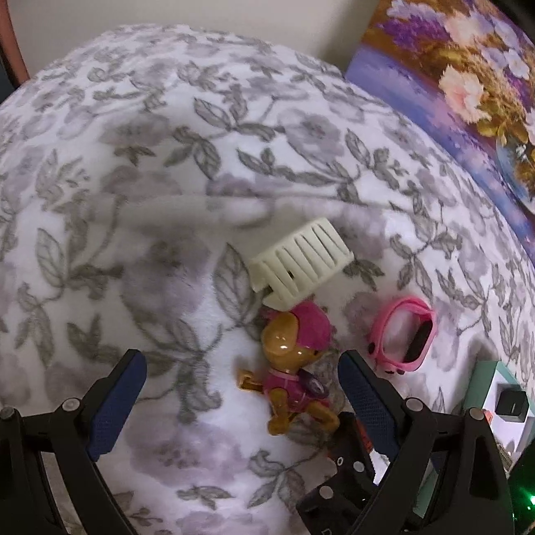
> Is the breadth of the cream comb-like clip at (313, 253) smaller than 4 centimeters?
Yep.
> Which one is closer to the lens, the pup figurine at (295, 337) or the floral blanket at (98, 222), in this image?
The pup figurine.
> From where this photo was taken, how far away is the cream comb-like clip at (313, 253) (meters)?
About 0.124 meters.
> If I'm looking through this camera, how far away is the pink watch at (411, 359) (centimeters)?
About 14.9 centimeters.
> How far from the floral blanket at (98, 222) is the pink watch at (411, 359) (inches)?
About 9.9 inches.
